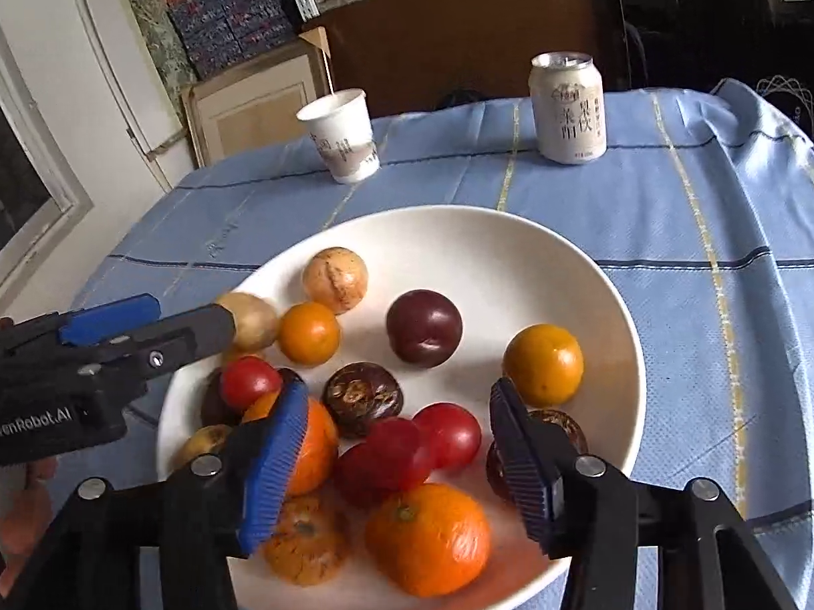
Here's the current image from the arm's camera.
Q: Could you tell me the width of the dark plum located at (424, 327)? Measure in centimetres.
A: Close to 3.8cm.
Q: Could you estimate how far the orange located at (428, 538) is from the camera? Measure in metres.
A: Somewhere near 0.119m.
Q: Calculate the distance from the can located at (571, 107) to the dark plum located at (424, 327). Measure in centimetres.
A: It comes to 22.9cm.
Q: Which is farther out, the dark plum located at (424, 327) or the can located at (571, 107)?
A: The more distant is the can.
